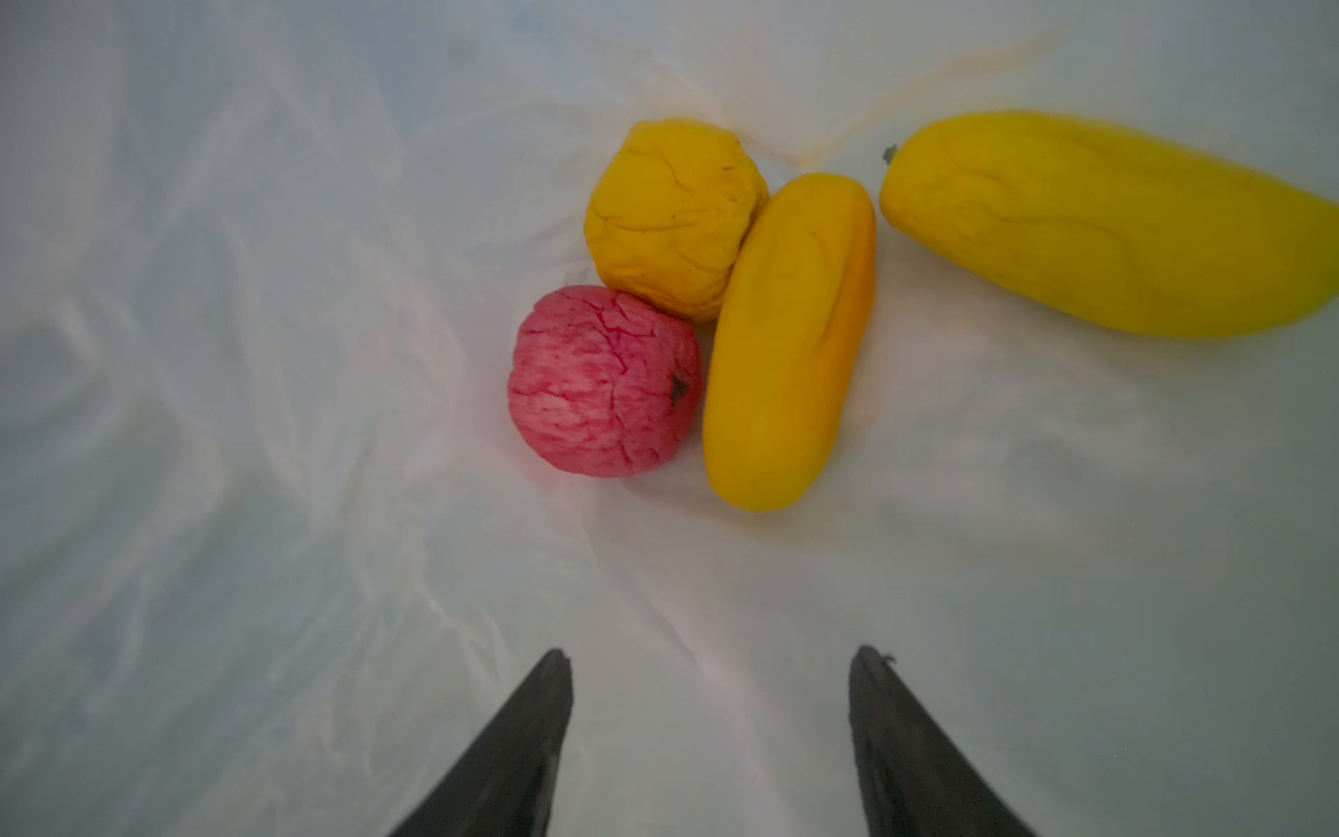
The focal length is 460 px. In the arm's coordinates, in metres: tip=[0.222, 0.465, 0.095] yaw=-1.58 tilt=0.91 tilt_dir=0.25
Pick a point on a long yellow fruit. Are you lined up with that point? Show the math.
Long yellow fruit: at (1155, 239)
Spot straight below the gripper: (775, 649)
Offset right in the picture ~ 0.120 m
Offset up in the picture ~ 0.098 m
Picture right, in the arm's axes = (cos(yaw), sin(yaw)) = (cos(-1.58), sin(-1.58)) = (-0.009, -1.000)
Picture up, in the arm's axes = (-sin(yaw), cos(yaw)) = (1.000, -0.009)
Move = offset right * picture right + offset up * picture up = 0.120 * (-0.009, -1.000) + 0.098 * (1.000, -0.009) = (0.097, -0.121) m
Target = tip + move = (0.222, 0.465) + (0.097, -0.121) = (0.319, 0.344) m
Length of the move = sqrt(0.097**2 + (-0.121)**2) = 0.155 m
Lined up (within 0.02 m)? 0.155 >= 0.02, so no
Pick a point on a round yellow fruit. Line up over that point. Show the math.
Round yellow fruit: at (681, 190)
Spot straight below the gripper: (775, 649)
Offset right in the picture ~ -0.013 m
Offset up in the picture ~ 0.146 m
Picture right, in the arm's axes = (cos(yaw), sin(yaw)) = (cos(-1.58), sin(-1.58)) = (-0.009, -1.000)
Picture up, in the arm's axes = (-sin(yaw), cos(yaw)) = (1.000, -0.009)
Move = offset right * picture right + offset up * picture up = -0.013 * (-0.009, -1.000) + 0.146 * (1.000, -0.009) = (0.146, 0.012) m
Target = tip + move = (0.222, 0.465) + (0.146, 0.012) = (0.368, 0.477) m
Length of the move = sqrt(0.146**2 + 0.012**2) = 0.146 m
Lined up already (within 0.02 m)? 0.146 >= 0.02, so no
